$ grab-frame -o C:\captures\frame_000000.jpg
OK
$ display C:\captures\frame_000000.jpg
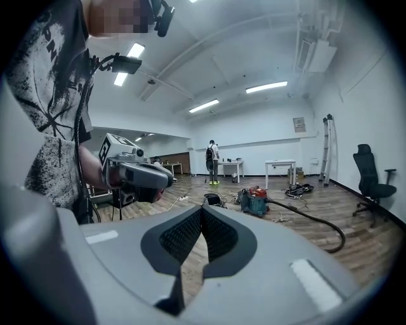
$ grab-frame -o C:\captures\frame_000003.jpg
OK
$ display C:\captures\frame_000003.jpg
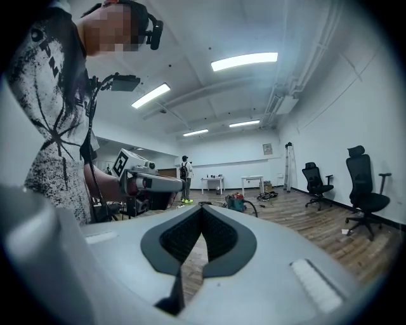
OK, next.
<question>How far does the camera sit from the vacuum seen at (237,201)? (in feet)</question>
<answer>7.3</answer>
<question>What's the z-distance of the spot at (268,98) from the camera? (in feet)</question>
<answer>9.0</answer>
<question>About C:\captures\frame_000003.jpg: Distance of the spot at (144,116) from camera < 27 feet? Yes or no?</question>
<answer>yes</answer>
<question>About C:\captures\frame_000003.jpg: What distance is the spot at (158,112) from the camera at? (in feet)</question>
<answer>10.9</answer>
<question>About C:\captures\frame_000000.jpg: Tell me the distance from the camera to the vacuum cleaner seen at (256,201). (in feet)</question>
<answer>4.4</answer>
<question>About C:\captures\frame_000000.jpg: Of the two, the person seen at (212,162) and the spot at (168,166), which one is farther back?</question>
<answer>spot at (168,166)</answer>
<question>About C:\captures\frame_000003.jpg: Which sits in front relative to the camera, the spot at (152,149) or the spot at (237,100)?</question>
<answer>spot at (237,100)</answer>
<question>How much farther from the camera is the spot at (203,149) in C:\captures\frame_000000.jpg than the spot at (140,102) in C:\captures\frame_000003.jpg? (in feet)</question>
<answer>10.3</answer>
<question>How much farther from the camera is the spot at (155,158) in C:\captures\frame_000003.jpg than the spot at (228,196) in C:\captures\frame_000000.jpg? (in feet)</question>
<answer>13.7</answer>
